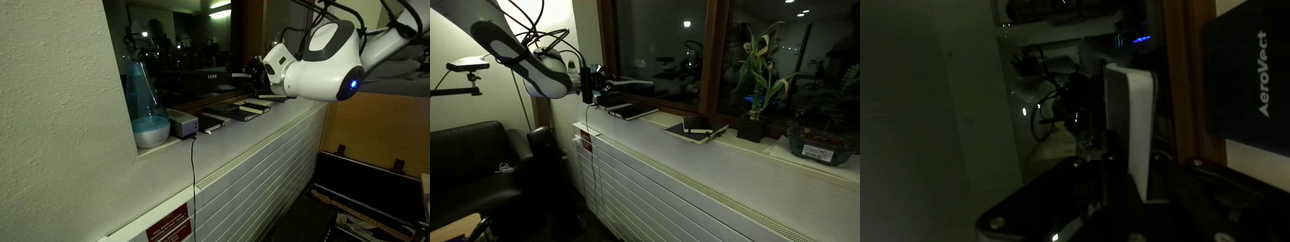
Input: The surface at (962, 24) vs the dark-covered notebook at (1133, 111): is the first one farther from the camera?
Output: yes
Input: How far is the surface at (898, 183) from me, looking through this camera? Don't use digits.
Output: two hundred seventy-seven centimetres
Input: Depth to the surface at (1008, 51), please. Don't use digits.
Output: four hundred thirty-four centimetres
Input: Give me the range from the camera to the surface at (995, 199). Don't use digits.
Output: three hundred ninety-one centimetres
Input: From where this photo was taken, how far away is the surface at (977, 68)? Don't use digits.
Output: four hundred four centimetres
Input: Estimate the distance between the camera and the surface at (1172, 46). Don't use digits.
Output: thirty-seven centimetres
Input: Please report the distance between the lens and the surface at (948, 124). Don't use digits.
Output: three hundred eighty centimetres
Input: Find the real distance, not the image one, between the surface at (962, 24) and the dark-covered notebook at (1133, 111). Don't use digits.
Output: four hundred sixty-five centimetres
